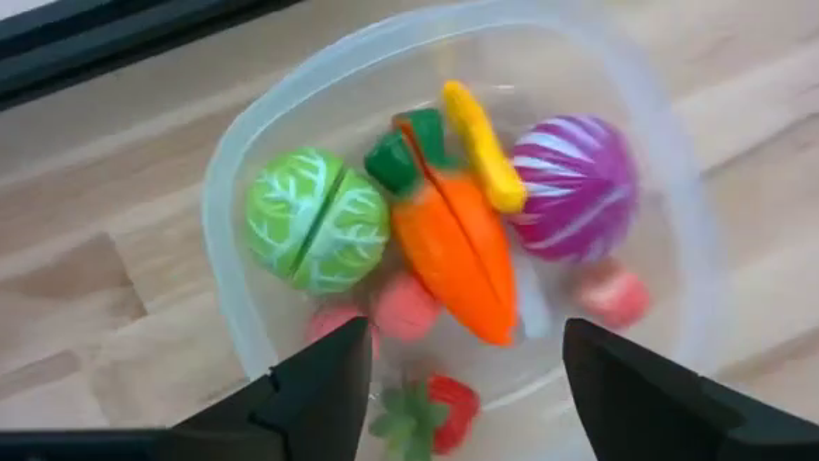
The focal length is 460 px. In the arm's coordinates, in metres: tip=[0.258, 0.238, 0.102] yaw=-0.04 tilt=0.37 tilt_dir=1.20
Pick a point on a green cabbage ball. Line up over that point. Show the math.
Green cabbage ball: at (312, 218)
Going straight down, the gripper lands at: (434, 307)
Error right in the picture ≈ -0.042 m
Error up in the picture ≈ 0.031 m
Picture right, in the arm's axes = (cos(yaw), sin(yaw)) = (cos(-0.04), sin(-0.04)) = (0.999, -0.040)
Picture up, in the arm's axes = (-sin(yaw), cos(yaw)) = (0.040, 0.999)
Move = error right · picture right + error up · picture up = -0.042 · (0.999, -0.040) + 0.031 · (0.040, 0.999) = (-0.041, 0.033) m
Target = tip + move = (0.258, 0.238) + (-0.041, 0.033) = (0.217, 0.271) m
Length of the move = √((-0.041)² + 0.033²) = 0.053 m
Lined up before moving (within 0.02 m)? 0.053 ≥ 0.02, so no
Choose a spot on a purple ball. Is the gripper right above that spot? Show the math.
Purple ball: at (572, 183)
Going straight down, the gripper lands at: (434, 307)
Error right in the picture ≈ 0.047 m
Error up in the picture ≈ 0.045 m
Picture right, in the arm's axes = (cos(yaw), sin(yaw)) = (cos(-0.04), sin(-0.04)) = (0.999, -0.040)
Picture up, in the arm's axes = (-sin(yaw), cos(yaw)) = (0.040, 0.999)
Move = error right · picture right + error up · picture up = 0.047 · (0.999, -0.040) + 0.045 · (0.040, 0.999) = (0.049, 0.043) m
Target = tip + move = (0.258, 0.238) + (0.049, 0.043) = (0.307, 0.281) m
Length of the move = √(0.049² + 0.043²) = 0.065 m
Lined up (within 0.02 m)? 0.065 ≥ 0.02, so no
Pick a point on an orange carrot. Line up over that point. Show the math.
Orange carrot: at (461, 246)
Going straight down, the gripper lands at: (434, 307)
Error right in the picture ≈ 0.008 m
Error up in the picture ≈ 0.022 m
Picture right, in the arm's axes = (cos(yaw), sin(yaw)) = (cos(-0.04), sin(-0.04)) = (0.999, -0.040)
Picture up, in the arm's axes = (-sin(yaw), cos(yaw)) = (0.040, 0.999)
Move = error right · picture right + error up · picture up = 0.008 · (0.999, -0.040) + 0.022 · (0.040, 0.999) = (0.009, 0.022) m
Target = tip + move = (0.258, 0.238) + (0.009, 0.022) = (0.267, 0.260) m
Length of the move = √(0.009² + 0.022²) = 0.024 m
Lined up before moving (within 0.02 m)? 0.024 ≥ 0.02, so no
